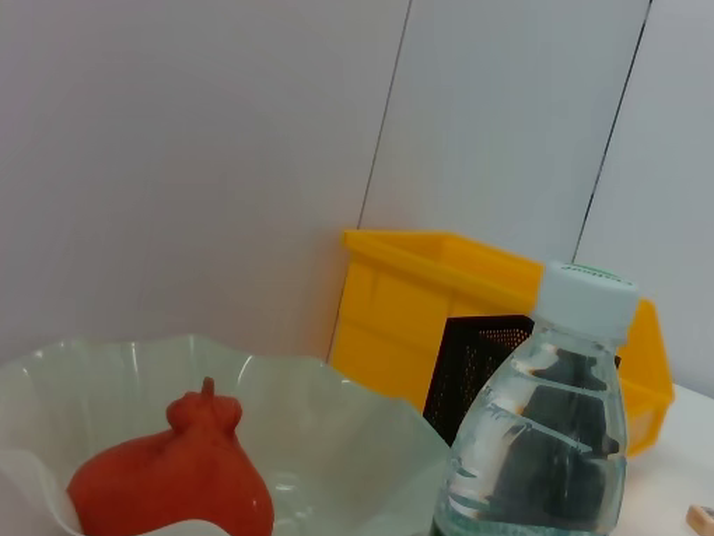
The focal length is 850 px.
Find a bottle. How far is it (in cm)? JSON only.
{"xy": [528, 504], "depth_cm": 26.6}
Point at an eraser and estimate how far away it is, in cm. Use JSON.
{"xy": [711, 522], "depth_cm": 53.7}
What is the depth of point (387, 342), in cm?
58.3
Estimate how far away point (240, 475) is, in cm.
35.4
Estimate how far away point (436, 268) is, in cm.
54.7
